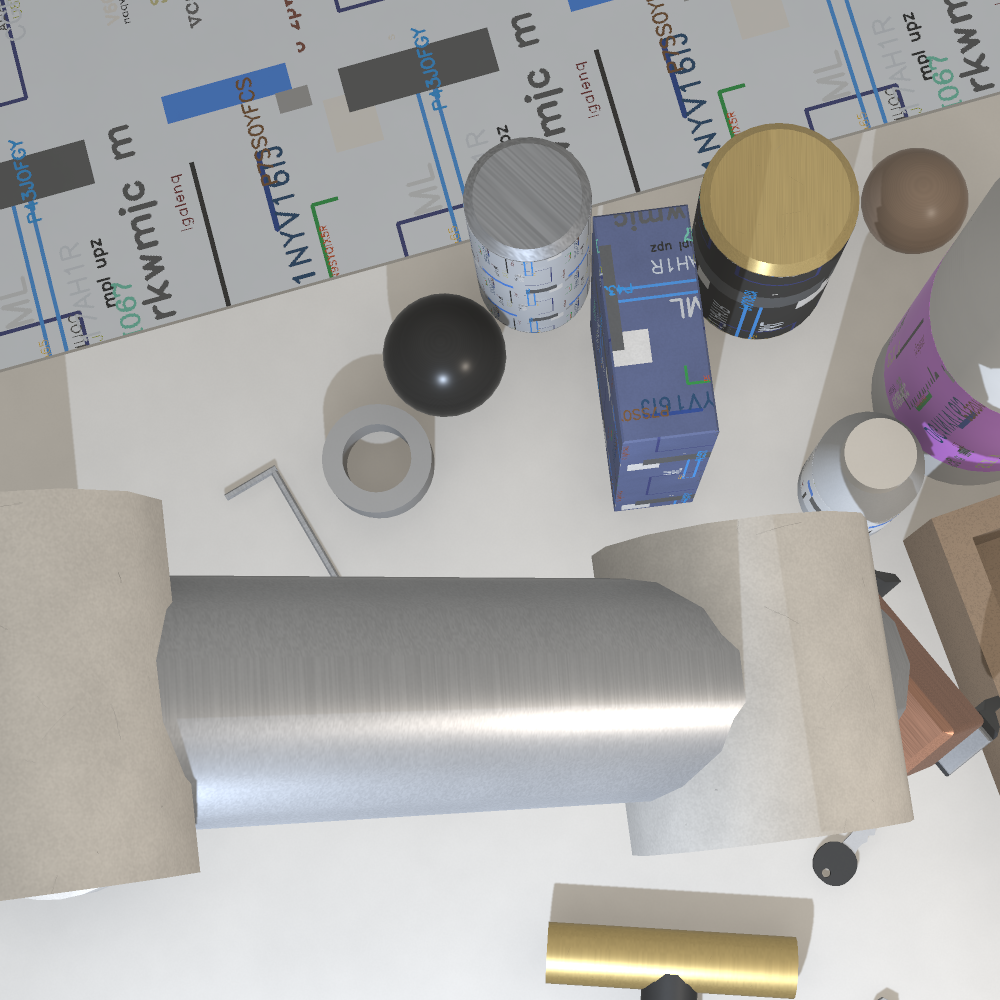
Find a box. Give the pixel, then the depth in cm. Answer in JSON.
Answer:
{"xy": [651, 357], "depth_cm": 74.3}

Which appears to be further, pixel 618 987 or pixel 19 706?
pixel 618 987

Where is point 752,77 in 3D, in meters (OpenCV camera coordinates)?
(0.207, -0.346, 1.609)

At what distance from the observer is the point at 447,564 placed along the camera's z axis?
3.008 feet

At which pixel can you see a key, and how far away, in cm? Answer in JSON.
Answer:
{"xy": [840, 858], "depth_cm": 88.7}

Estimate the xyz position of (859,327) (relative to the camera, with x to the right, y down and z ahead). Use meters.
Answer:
(0.169, -0.081, 0.926)

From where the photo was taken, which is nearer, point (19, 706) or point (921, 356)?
point (19, 706)

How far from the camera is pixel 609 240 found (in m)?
0.750

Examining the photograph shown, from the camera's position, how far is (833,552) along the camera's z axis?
0.565 meters

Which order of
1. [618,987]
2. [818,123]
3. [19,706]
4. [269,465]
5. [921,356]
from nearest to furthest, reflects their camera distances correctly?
1. [19,706]
2. [921,356]
3. [618,987]
4. [269,465]
5. [818,123]

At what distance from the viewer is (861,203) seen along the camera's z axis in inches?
35.88

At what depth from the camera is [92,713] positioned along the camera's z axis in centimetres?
44.7

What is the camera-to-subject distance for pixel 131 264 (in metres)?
1.607

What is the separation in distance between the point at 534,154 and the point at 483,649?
344 millimetres

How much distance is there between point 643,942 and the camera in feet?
2.836

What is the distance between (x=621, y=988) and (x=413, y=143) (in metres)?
0.899

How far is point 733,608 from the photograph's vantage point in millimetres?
556

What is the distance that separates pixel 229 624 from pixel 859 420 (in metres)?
0.425

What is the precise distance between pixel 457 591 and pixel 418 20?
1.181 m
